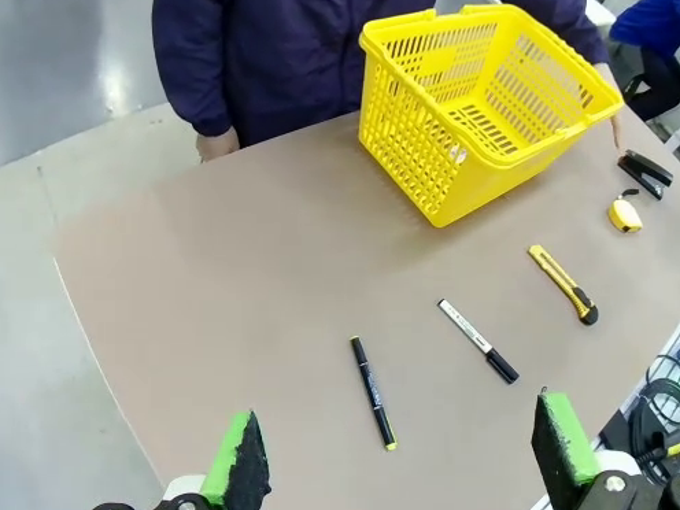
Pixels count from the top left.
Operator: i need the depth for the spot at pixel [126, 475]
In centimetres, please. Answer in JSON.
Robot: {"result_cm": 116.2}
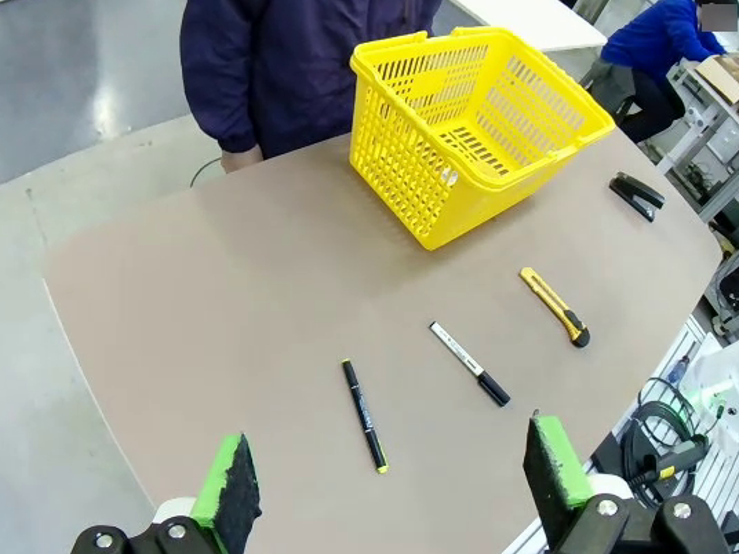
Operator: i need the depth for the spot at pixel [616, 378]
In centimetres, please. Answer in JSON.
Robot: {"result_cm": 67.2}
